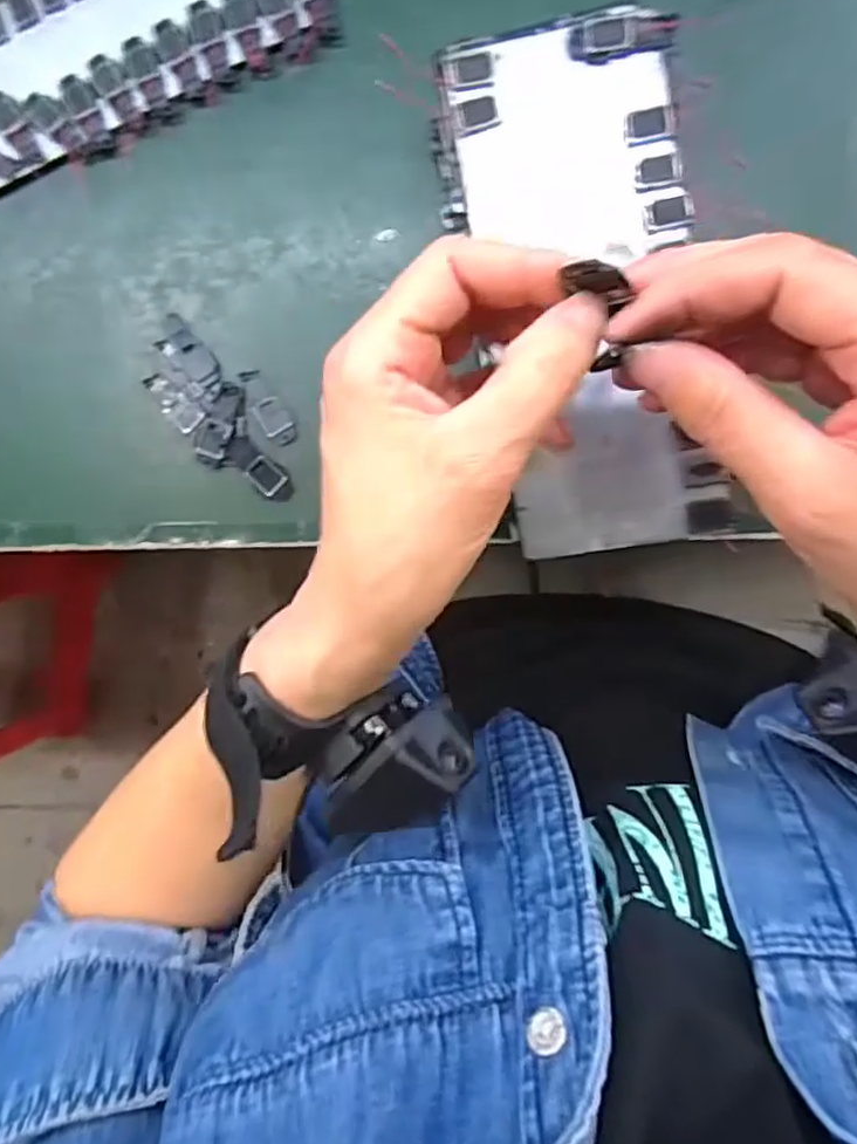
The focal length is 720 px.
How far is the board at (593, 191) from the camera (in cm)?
28.0
